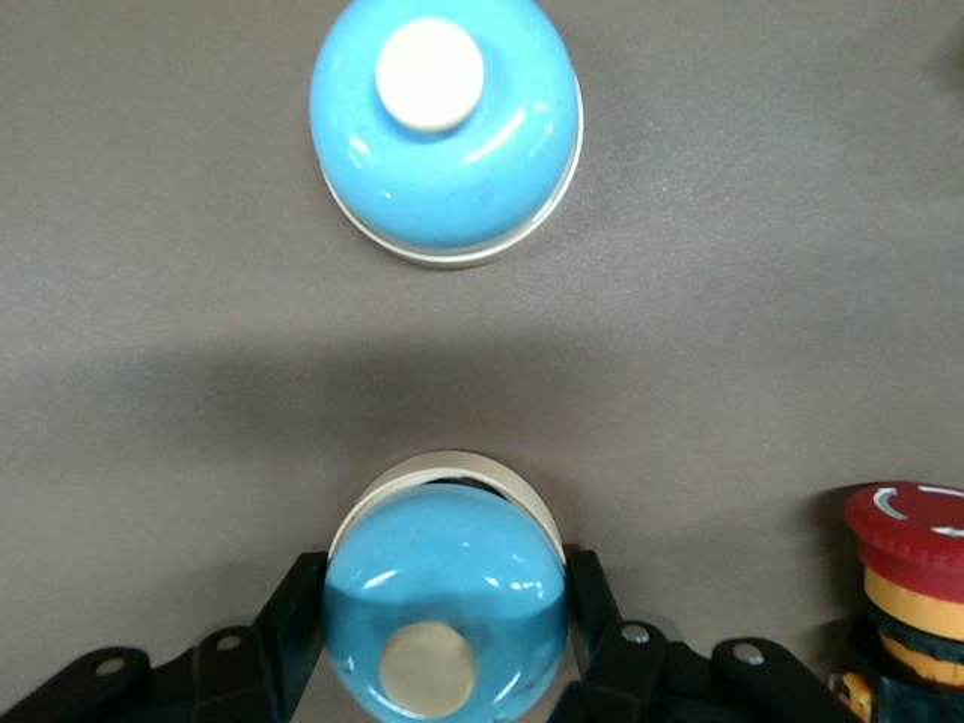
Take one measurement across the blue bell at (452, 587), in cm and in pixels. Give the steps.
Physical size ≈ 5.4 cm
Edge pixels: (324, 587), (565, 587)
Apparent size = 565 - 324 = 241 px
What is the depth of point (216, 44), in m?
0.145
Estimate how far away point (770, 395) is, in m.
0.149
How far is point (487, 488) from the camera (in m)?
0.144
